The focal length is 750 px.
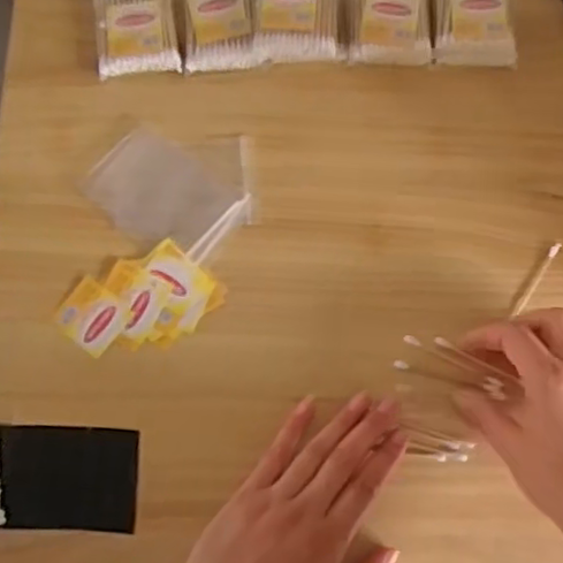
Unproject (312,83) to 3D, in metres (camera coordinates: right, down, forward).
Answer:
(0.023, -0.145, 0.542)

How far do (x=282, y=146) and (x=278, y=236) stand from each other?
0.07 meters

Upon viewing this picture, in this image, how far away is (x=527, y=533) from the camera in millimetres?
456

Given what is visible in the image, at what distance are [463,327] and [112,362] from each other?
0.777 ft

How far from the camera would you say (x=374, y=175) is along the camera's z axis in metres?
0.54

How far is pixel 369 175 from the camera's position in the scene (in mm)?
536

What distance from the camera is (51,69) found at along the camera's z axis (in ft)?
1.81

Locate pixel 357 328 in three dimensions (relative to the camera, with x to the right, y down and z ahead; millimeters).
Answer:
(52, 32, 505)

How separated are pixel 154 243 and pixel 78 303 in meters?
0.06

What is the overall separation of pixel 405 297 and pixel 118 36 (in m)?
0.28

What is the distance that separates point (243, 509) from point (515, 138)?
32.3 cm

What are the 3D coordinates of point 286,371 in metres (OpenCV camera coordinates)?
(0.003, 0.060, 0.502)

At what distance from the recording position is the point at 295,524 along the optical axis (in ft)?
1.46

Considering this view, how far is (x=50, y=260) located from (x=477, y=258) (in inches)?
11.61

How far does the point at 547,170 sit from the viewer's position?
1.744 feet

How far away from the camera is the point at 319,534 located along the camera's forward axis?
443 millimetres

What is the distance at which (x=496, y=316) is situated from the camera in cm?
50.1

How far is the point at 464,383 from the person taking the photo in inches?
19.23
